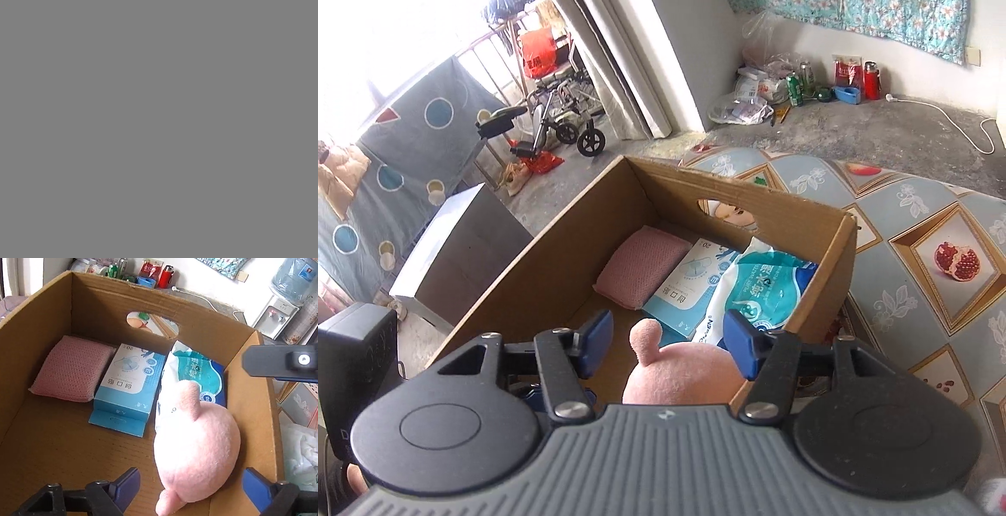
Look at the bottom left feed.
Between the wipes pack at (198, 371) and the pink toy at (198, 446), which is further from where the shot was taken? the wipes pack
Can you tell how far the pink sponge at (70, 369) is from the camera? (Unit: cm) 26.9 cm
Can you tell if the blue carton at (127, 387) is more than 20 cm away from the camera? yes
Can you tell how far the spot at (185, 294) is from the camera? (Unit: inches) 63.9 in
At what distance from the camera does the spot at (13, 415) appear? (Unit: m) 0.234 m
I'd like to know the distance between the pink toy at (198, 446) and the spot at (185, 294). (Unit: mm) 1662 mm
